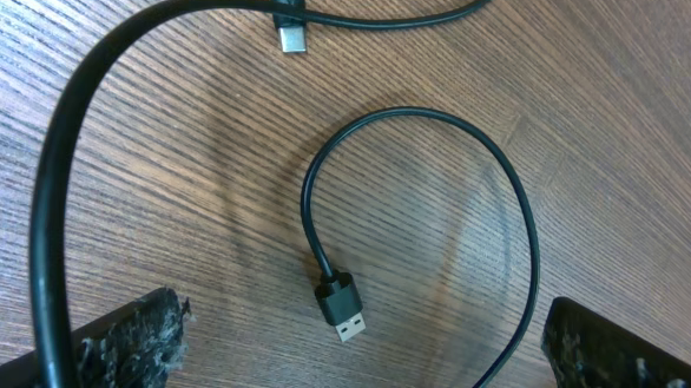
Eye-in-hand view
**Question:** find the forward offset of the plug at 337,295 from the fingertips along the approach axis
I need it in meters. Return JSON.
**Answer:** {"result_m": 0.037}

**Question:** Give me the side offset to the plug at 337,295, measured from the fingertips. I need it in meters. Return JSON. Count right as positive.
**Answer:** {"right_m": -0.011}

